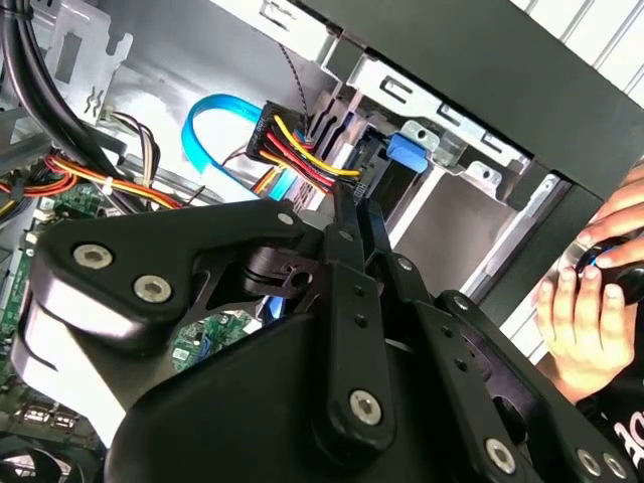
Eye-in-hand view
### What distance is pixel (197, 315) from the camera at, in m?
~0.10 m

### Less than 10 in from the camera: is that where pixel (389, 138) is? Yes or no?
Yes

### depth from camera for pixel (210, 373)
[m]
~0.07 m

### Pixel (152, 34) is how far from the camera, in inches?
~10 in

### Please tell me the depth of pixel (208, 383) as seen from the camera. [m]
~0.06 m

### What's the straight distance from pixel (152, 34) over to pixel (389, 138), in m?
~0.20 m

